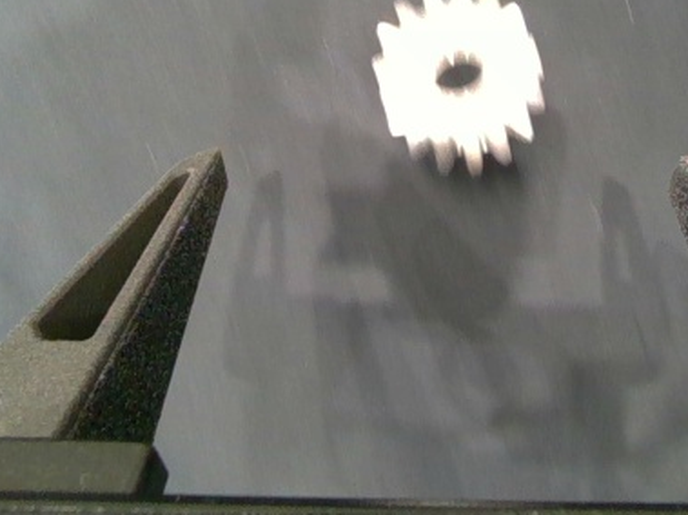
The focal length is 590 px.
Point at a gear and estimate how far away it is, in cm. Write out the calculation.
Position in the image: (458, 64)
Edge pixels: (382, 95), (537, 56)
Size in pixels = sqrt((537 - 382)^2 + (95 - 56)^2) = 160 px
Physical size: about 4.1 cm
Distance from the camera = focal length * physical size / size in pixels = 590 * 4.1 / 160 = 15.1 cm
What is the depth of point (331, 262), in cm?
17.6
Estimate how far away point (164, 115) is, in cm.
17.3
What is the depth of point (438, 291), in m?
0.177
